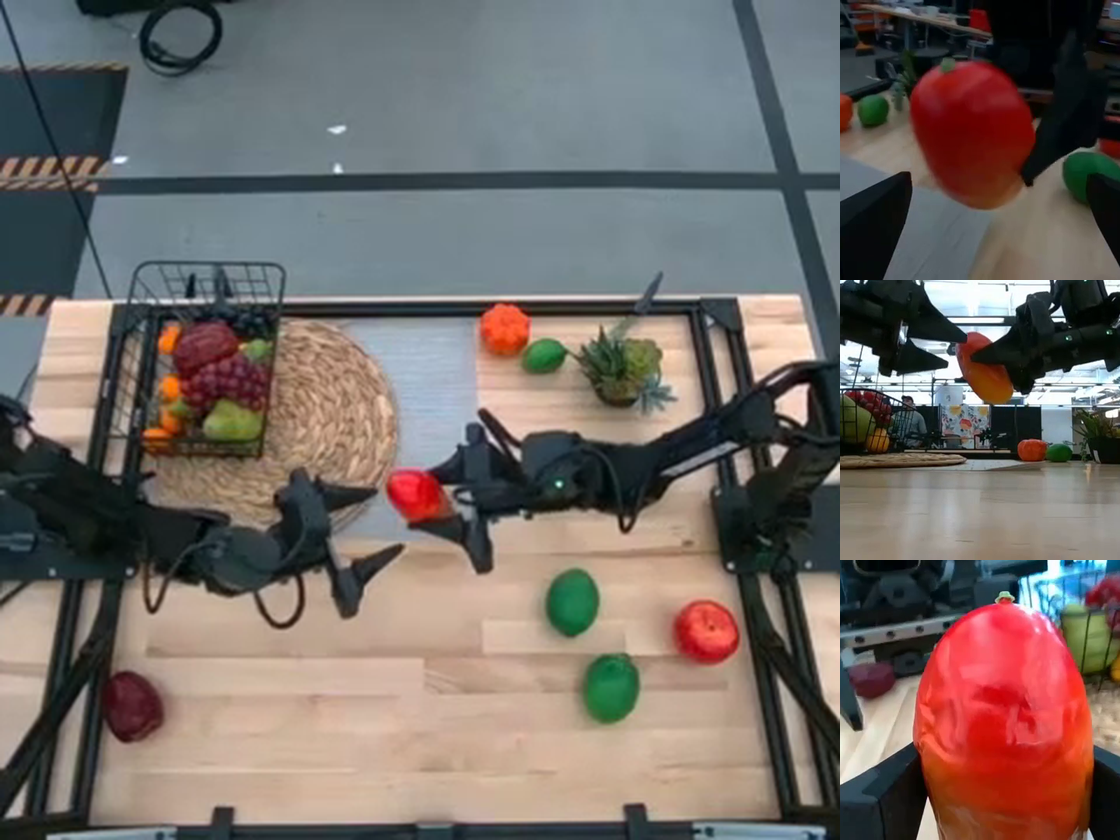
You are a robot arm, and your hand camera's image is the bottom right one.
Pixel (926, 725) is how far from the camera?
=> Around 79 mm.
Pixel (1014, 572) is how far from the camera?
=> Around 800 mm.
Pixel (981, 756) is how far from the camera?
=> Around 68 mm.
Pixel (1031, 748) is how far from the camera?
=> Around 66 mm.
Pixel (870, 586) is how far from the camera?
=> Around 166 mm.
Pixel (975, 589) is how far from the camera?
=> Around 170 mm.
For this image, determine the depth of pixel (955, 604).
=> Around 192 mm.
